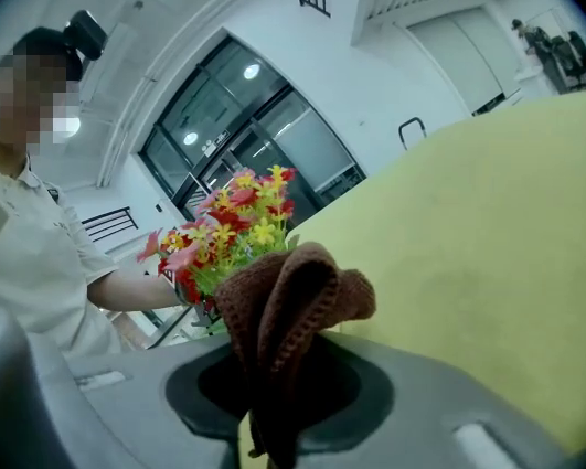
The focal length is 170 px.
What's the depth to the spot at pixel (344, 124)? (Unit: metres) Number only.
2.3
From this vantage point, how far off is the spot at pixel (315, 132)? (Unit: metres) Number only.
2.7
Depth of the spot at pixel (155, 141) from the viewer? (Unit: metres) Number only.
3.1
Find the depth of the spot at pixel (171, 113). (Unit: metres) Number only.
2.9
